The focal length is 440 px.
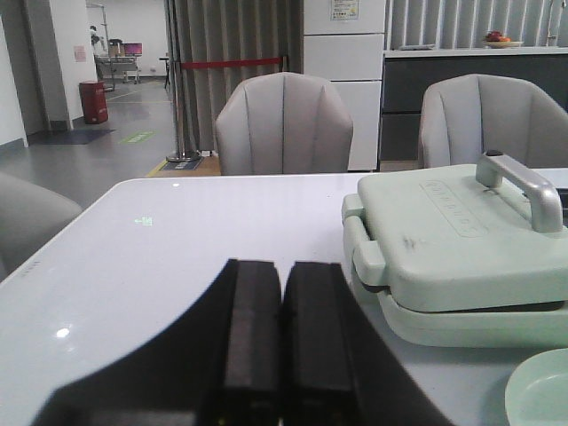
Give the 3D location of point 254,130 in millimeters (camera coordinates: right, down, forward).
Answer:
(-115, -248, 1662)

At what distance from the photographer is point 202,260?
1.898 feet

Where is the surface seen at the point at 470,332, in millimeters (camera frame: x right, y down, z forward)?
(151, 111, 358)

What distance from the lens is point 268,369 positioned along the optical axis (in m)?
0.073

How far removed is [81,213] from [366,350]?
75.8 cm

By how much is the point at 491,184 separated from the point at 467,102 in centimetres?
103.9

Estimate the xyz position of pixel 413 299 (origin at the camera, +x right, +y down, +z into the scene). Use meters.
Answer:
(0.104, 0.084, 0.354)

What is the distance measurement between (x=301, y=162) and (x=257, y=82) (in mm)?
348

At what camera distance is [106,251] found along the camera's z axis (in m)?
0.609

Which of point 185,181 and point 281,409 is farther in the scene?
point 185,181

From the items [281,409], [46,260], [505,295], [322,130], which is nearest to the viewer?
[281,409]

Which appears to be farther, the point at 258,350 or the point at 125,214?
the point at 125,214

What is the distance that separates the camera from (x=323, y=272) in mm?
104

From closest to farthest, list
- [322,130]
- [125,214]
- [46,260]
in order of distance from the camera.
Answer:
[46,260], [125,214], [322,130]

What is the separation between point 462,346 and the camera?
0.370 meters

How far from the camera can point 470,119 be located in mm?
1414

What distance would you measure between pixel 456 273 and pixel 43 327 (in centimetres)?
39.9

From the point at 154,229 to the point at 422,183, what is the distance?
1.312ft

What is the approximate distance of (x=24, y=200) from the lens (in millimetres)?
697

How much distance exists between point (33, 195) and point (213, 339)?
2.444 feet

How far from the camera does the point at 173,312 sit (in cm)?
46.9

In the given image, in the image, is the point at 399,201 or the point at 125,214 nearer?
the point at 399,201

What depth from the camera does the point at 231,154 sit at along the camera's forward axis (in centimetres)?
159.8
